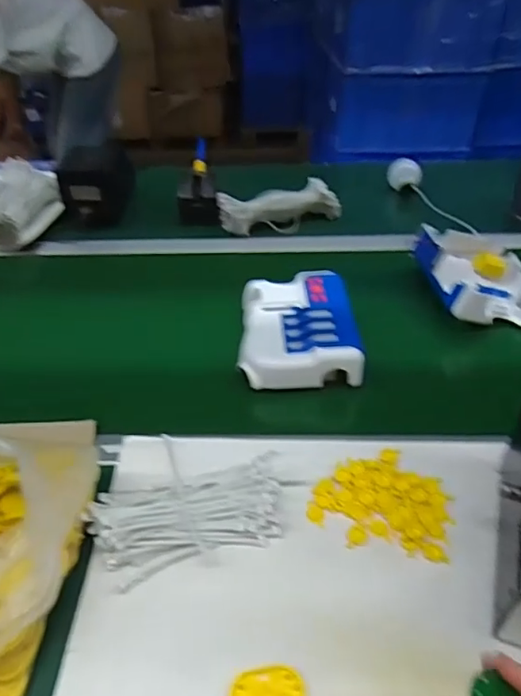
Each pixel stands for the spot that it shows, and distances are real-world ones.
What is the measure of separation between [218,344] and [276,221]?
0.814ft

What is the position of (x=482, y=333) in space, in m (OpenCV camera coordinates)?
(0.313, -0.020, 0.760)

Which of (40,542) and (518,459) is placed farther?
(518,459)

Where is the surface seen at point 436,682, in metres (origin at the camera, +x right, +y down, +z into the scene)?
(0.138, 0.263, 0.426)

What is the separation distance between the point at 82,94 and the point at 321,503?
5.928 ft

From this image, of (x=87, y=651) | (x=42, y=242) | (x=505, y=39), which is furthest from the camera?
(x=505, y=39)

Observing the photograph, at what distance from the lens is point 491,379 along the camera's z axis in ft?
2.510

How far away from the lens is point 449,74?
1762mm

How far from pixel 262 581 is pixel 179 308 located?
568 millimetres

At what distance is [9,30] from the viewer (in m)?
1.645

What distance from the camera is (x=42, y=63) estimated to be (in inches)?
69.69

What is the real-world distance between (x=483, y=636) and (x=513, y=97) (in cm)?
174.6

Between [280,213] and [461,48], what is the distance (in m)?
1.193

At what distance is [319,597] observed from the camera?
18.93 inches

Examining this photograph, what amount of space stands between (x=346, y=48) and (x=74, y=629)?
187.6 cm

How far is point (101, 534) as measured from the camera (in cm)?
46.4

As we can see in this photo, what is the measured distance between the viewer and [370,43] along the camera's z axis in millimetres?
1761

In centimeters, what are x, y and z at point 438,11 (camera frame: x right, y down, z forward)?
(55.6, -105.4, 166.3)

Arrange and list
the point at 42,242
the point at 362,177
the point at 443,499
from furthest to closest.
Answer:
the point at 362,177
the point at 42,242
the point at 443,499

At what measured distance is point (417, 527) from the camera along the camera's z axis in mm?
496

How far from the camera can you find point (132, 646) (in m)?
0.441

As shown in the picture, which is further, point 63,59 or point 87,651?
point 63,59

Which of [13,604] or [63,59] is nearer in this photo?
[13,604]
